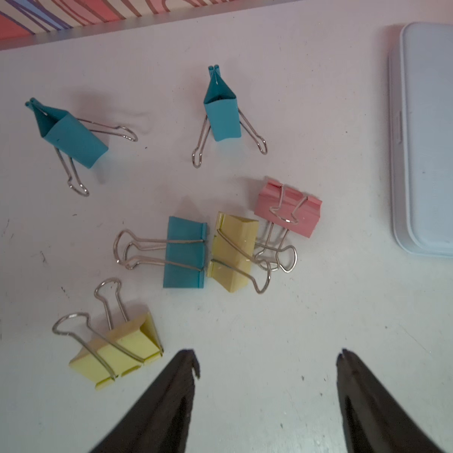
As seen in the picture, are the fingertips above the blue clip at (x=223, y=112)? No.
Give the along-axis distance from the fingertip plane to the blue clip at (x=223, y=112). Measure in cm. The gripper's remaining advance to be level with the blue clip at (x=223, y=112) is 15.5 cm.
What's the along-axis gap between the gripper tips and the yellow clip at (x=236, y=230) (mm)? The gripper's remaining advance to be level with the yellow clip at (x=236, y=230) is 102 mm.
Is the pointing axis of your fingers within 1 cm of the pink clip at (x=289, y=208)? no
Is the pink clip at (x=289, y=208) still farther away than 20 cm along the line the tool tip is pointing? no
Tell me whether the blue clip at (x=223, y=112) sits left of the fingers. yes
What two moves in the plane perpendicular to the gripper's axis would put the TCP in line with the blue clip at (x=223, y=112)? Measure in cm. In the end effector's frame, pointing the fingers straight at the blue clip at (x=223, y=112) calls for a shift of 3.2 cm to the left and 7.0 cm up.
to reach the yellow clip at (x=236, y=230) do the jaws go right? no
